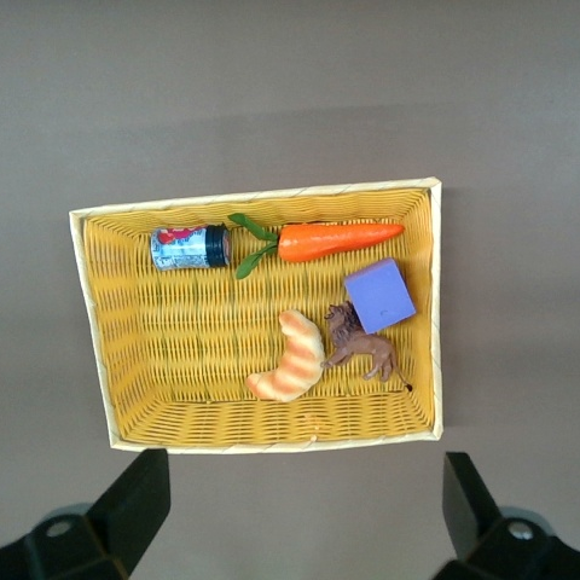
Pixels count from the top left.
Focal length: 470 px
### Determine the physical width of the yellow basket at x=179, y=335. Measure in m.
0.381 meters

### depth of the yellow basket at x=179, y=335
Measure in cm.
57.3 centimeters

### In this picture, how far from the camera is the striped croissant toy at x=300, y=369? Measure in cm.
54.0 centimeters

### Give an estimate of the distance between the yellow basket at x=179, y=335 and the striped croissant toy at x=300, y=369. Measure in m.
0.159 meters

